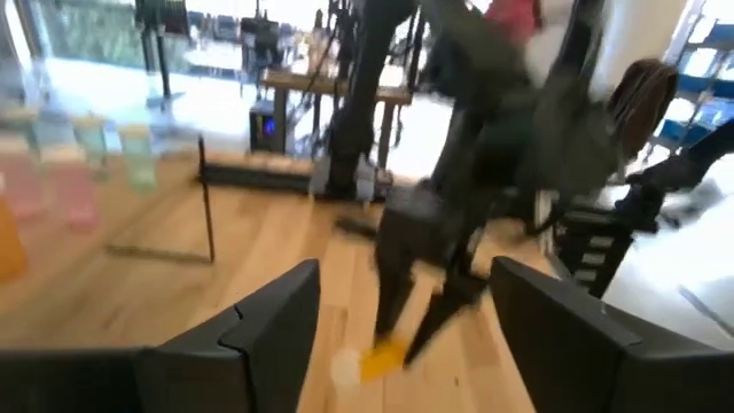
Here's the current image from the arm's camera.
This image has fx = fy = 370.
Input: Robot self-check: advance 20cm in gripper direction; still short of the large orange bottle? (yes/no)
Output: no
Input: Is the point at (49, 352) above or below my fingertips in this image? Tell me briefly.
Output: The point at (49, 352) appears below the fingertips in the image.
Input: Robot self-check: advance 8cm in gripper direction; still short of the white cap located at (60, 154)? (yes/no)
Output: yes
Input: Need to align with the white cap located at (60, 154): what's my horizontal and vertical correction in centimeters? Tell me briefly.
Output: 24.3cm left and 0.1cm up, then it's aligned.
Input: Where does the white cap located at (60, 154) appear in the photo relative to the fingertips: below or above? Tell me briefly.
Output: The white cap located at (60, 154) appears above the fingertips in the photo.
